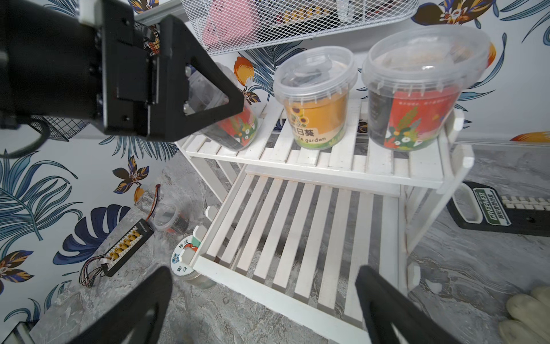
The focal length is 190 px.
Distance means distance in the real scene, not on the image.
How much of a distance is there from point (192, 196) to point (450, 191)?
0.594 meters

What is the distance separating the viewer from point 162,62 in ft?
0.436

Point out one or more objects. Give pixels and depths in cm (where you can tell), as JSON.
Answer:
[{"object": "orange tub", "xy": [315, 119], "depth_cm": 16.5}, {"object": "shelf", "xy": [297, 238], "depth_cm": 29.5}, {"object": "red tub", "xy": [413, 119], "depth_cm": 13.9}, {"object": "white mesh basket", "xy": [297, 26]}, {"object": "wallpapered back wall", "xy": [520, 98]}, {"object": "seed container", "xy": [238, 131], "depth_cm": 21.1}]

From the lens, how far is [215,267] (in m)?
0.293

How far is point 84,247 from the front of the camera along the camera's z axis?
1.963 feet

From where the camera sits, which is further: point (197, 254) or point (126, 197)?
point (126, 197)

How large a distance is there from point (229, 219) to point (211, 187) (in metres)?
0.068

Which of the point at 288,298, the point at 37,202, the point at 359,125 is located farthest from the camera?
the point at 37,202

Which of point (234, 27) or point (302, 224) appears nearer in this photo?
point (302, 224)

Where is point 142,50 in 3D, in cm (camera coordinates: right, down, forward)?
(-8.6, -7.6, 13.3)

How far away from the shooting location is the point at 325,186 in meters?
0.336

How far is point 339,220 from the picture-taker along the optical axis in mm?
293

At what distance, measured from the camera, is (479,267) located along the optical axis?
12.46 inches

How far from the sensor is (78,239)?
1.916 feet

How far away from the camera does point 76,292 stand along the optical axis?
0.505 meters

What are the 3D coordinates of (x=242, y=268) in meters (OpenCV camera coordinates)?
(-0.036, 0.140, 0.290)

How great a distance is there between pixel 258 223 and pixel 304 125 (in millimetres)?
206

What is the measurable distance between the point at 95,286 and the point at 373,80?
721 millimetres
